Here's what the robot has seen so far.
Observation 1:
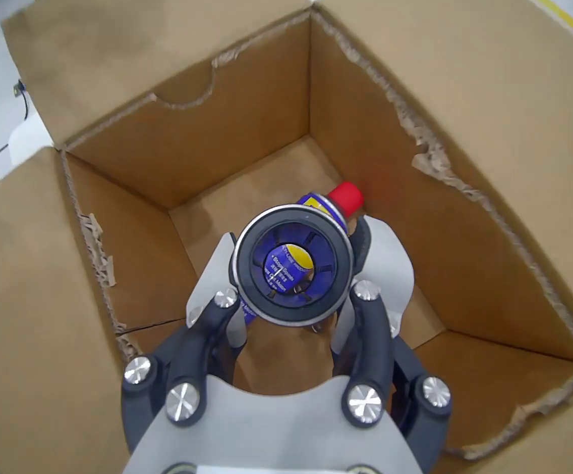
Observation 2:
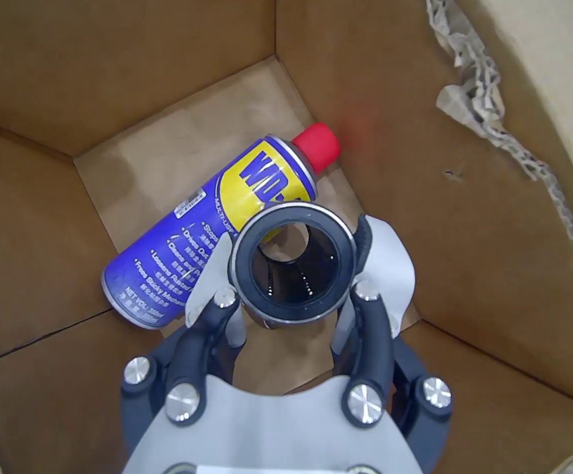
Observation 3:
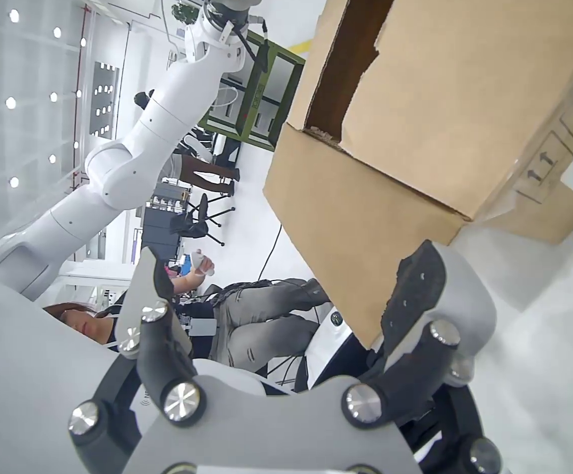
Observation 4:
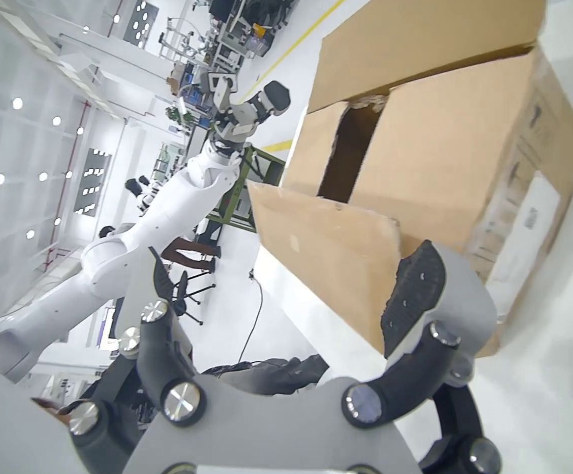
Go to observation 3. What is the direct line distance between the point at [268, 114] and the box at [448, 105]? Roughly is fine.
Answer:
1.93 metres.
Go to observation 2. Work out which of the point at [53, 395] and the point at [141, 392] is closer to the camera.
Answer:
The point at [141, 392].
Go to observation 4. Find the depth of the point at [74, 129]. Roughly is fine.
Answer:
6.21 metres.
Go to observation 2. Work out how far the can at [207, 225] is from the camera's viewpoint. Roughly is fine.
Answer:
0.16 metres.
